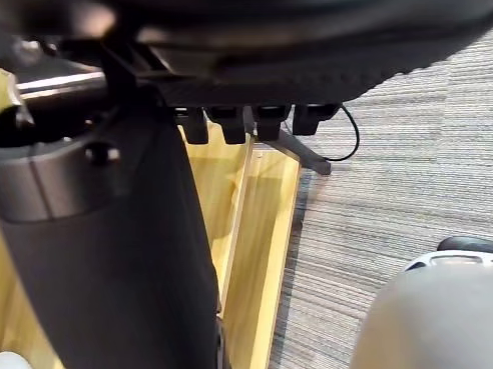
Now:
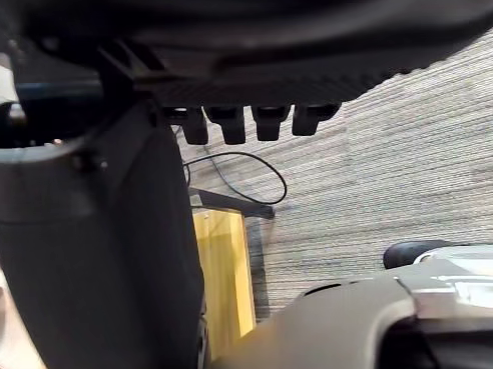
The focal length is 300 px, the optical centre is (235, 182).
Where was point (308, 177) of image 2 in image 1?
[381, 142]
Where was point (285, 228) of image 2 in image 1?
[337, 189]
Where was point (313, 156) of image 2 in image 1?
[395, 120]
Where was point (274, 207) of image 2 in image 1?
[332, 164]
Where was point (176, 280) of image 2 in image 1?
on the gripper
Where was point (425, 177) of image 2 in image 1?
out of view
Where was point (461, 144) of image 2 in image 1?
out of view
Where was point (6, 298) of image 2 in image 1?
hidden
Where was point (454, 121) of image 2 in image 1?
out of view
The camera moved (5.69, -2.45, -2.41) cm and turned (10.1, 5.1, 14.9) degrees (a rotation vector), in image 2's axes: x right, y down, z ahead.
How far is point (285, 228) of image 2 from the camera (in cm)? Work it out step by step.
Same point in image 1: (337, 189)
Lens distortion: small
With the camera's turn undone = (337, 189) rotated by (-10.1, -5.1, -14.9) degrees = (314, 218)
Disparity in x = 314 - 285 = 29 px
Pixels from centre = 314 - 235 = 79 px
Depth = (focal length * move right - pixels from centre * move ahead) / disparity = (300 * 5.69 - 79 * (-2.41)) / 29 = (1707 - (-190.39)) / 29 = 1897.39 / 29 = 65.4 cm
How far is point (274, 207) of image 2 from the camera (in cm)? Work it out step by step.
Same point in image 1: (332, 164)
Lens distortion: small
With the camera's turn undone = (332, 164) rotated by (-10.1, -5.1, -14.9) degrees = (302, 196)
Disparity in x = 302 - 274 = 28 px
Pixels from centre = 302 - 235 = 67 px
Depth = (focal length * move right - pixels from centre * move ahead) / disparity = (300 * 5.69 - 67 * (-2.41)) / 28 = (1707 - (-161.47)) / 28 = 1868.47 / 28 = 66.7 cm
